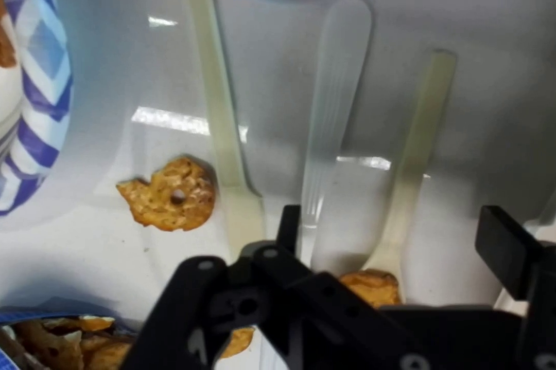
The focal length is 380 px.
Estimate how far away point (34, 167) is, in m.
0.123
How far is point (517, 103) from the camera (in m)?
0.153
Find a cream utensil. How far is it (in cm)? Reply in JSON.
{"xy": [224, 128], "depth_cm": 15.4}
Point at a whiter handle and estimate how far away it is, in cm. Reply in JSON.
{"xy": [336, 103], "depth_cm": 15.1}
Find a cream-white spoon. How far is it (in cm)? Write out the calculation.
Position in the image: (398, 210)
Endpoints: (386, 271), (434, 52)
Apparent size = √((434 − 386)² + (271 − 52)²) = 224 px
Physical size ≈ 10.2 cm
Depth = focal length × physical size ÷ apparent size = 380 × 10.2 ÷ 224 = 17.3 cm
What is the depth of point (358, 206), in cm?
17.2
